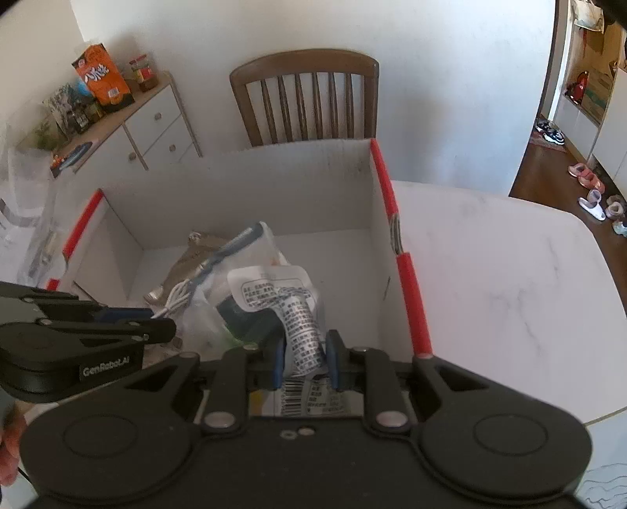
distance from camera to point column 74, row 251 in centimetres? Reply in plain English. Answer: Somewhere near 21 cm.
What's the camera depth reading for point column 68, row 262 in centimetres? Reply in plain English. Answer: Around 20 cm.
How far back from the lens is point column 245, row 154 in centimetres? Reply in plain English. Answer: The depth is 23 cm.
